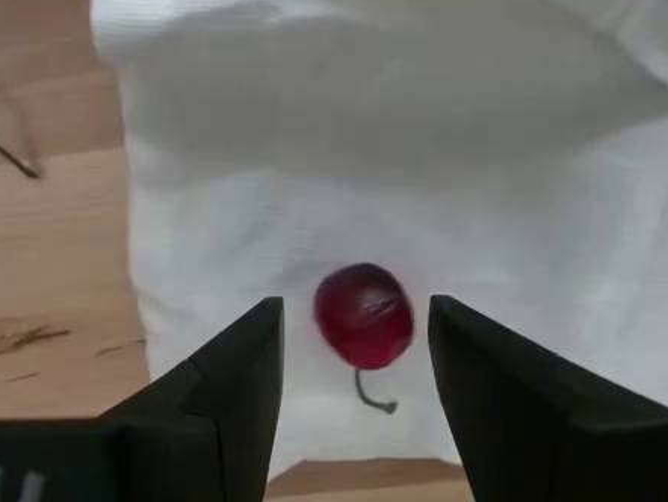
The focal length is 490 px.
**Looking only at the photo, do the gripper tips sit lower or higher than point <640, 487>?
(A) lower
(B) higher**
B

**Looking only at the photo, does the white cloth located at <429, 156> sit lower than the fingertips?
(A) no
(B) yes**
A

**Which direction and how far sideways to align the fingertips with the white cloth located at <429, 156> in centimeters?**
1.4 cm right

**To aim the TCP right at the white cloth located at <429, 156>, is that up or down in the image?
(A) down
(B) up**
B

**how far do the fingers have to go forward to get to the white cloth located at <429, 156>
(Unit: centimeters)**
0.9 cm

